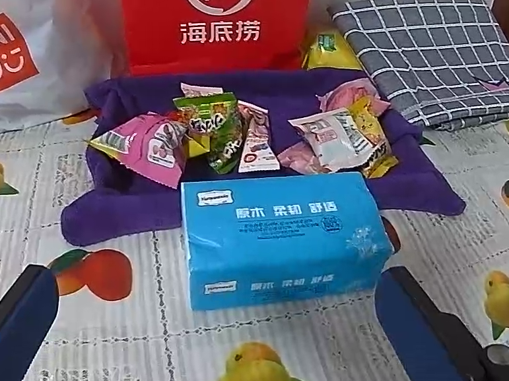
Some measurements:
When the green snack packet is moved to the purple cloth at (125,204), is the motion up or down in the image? down
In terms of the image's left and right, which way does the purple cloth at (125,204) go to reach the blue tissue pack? right
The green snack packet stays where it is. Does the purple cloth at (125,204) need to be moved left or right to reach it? right
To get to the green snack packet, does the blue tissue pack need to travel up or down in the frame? up
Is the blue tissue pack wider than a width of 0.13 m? no
